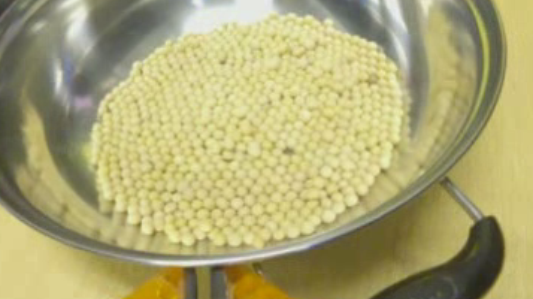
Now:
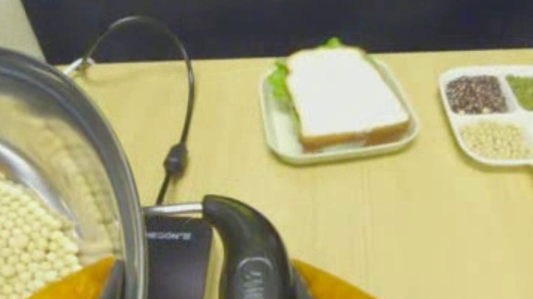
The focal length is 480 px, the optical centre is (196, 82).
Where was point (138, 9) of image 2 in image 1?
out of view
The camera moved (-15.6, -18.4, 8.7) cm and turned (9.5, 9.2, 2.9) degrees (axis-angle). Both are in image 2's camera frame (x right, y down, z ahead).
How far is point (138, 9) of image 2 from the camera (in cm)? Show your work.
Same point in image 1: out of view, so can't triangulate
Estimated depth ≈ 69.3 cm
